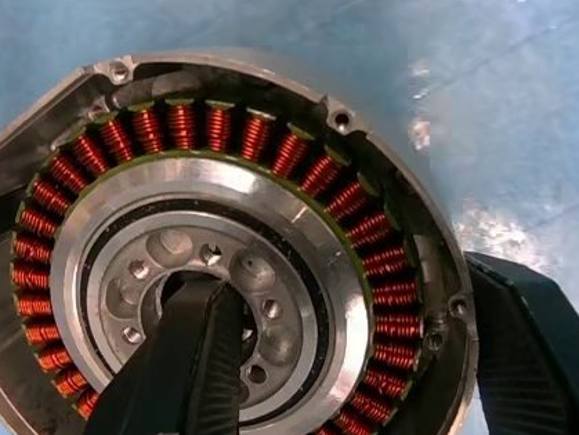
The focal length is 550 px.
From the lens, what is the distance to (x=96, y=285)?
99mm

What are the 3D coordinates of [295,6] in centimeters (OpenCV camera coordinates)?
(0.1, -4.2, 10.7)

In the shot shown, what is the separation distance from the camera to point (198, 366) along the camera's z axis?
7.2 centimetres

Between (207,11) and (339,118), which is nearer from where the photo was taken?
(339,118)

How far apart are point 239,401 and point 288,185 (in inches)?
1.49

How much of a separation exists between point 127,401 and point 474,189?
3.25 inches

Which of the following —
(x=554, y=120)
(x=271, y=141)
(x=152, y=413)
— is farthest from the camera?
(x=554, y=120)

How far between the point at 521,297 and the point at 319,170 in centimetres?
3.5

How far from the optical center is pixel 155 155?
0.293 feet

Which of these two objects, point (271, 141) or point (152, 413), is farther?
point (271, 141)

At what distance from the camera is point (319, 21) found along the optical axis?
10.7 cm

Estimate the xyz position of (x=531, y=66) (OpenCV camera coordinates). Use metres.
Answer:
(0.048, -0.030, 0.107)

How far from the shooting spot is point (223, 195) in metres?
0.089

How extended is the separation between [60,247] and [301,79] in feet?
0.170

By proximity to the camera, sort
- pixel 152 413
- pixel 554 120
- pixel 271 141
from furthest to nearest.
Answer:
pixel 554 120, pixel 271 141, pixel 152 413

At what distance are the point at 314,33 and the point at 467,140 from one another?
0.127 ft

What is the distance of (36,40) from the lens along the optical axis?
4.49 inches

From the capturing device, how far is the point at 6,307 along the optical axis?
10.9cm

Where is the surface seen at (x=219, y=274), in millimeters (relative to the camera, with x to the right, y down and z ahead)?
(-12, 10, 95)

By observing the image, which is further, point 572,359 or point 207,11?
point 207,11

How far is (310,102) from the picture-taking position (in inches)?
3.49

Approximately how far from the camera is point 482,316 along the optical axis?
0.293ft

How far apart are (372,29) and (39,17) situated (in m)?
0.069
